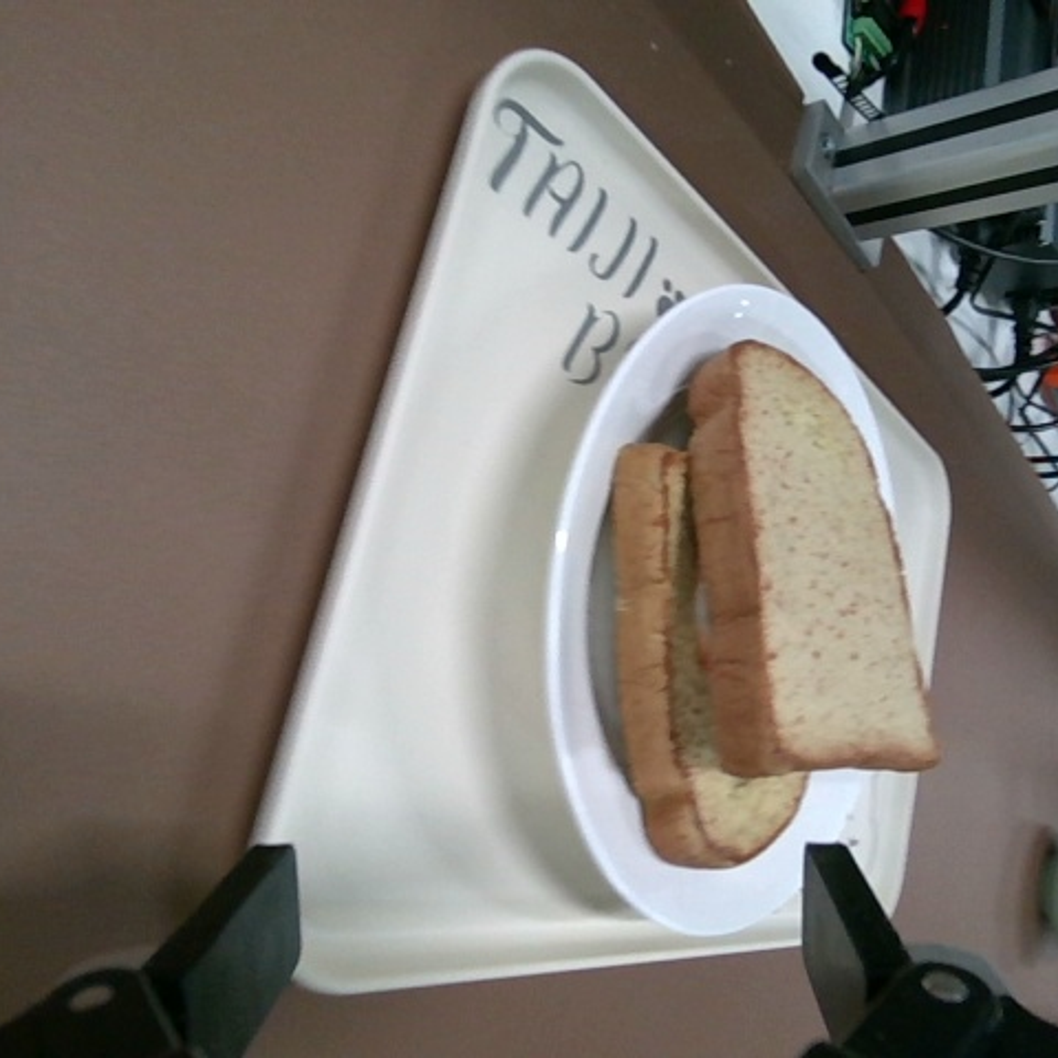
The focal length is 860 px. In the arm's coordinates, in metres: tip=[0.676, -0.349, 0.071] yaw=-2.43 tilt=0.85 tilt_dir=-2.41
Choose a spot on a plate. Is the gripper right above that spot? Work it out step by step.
Plate: at (583, 664)
Spot straight below the gripper: (344, 777)
Gap right in the image ≈ 0.086 m
Gap up in the image ≈ 0.013 m
Image right, in the arm's axes = (cos(yaw), sin(yaw)) = (cos(-2.43), sin(-2.43)) = (-0.757, -0.653)
Image up, in the arm's axes = (-sin(yaw), cos(yaw)) = (0.653, -0.757)
Move = gap right * image right + gap up * image up = 0.086 * (-0.757, -0.653) + 0.013 * (0.653, -0.757) = (-0.057, -0.066) m
Target = tip + move = (0.676, -0.349) + (-0.057, -0.066) = (0.619, -0.415) m
Distance to move = sqrt((-0.057)^2 + (-0.066)^2) = 0.087 m
Lined up (within 0.02 m)? 0.087 >= 0.02, so no
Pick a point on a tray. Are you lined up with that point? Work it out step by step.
Tray: at (413, 664)
Spot straight below the gripper: (344, 777)
Gap right in the image ≈ 0.024 m
Gap up in the image ≈ 0.024 m
Image right, in the arm's axes = (cos(yaw), sin(yaw)) = (cos(-2.43), sin(-2.43)) = (-0.757, -0.653)
Image up, in the arm's axes = (-sin(yaw), cos(yaw)) = (0.653, -0.757)
Move = gap right * image right + gap up * image up = 0.024 * (-0.757, -0.653) + 0.024 * (0.653, -0.757) = (-0.002, -0.034) m
Target = tip + move = (0.676, -0.349) + (-0.002, -0.034) = (0.674, -0.383) m
Distance to move = sqrt((-0.002)^2 + (-0.034)^2) = 0.034 m
Lined up (within 0.02 m)? 0.034 >= 0.02, so no
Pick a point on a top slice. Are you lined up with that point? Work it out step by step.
Top slice: at (810, 576)
Spot straight below the gripper: (344, 777)
Gap right in the image ≈ 0.130 m
Gap up in the image ≈ 0.041 m
Image right, in the arm's axes = (cos(yaw), sin(yaw)) = (cos(-2.43), sin(-2.43)) = (-0.757, -0.653)
Image up, in the arm's axes = (-sin(yaw), cos(yaw)) = (0.653, -0.757)
Move = gap right * image right + gap up * image up = 0.130 * (-0.757, -0.653) + 0.041 * (0.653, -0.757) = (-0.072, -0.116) m
Target = tip + move = (0.676, -0.349) + (-0.072, -0.116) = (0.604, -0.465) m
Distance to move = sqrt((-0.072)^2 + (-0.116)^2) = 0.137 m
Lined up (within 0.02 m)? 0.137 >= 0.02, so no
